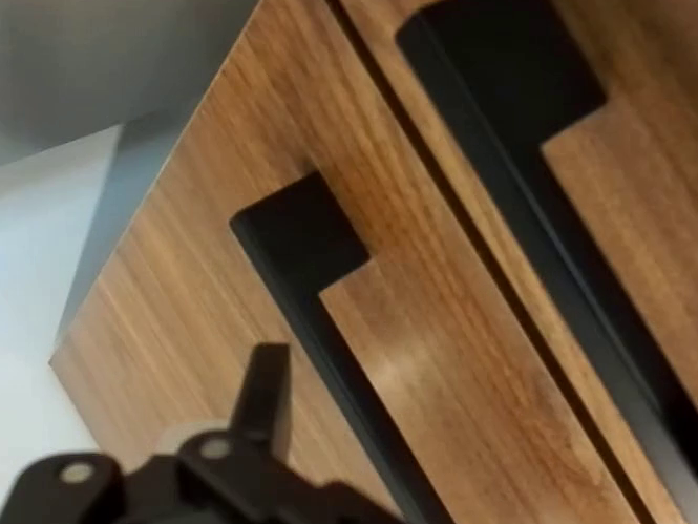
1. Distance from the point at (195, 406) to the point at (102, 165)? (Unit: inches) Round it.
The distance is about 18 in.
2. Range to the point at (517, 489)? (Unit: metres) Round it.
Depth: 0.25 m.
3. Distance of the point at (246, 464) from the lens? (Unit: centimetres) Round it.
The point at (246, 464) sits about 11 cm away.
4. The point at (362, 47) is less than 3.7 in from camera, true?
no
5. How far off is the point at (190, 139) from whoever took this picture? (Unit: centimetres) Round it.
Close to 31 cm.
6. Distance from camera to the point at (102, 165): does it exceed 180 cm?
no
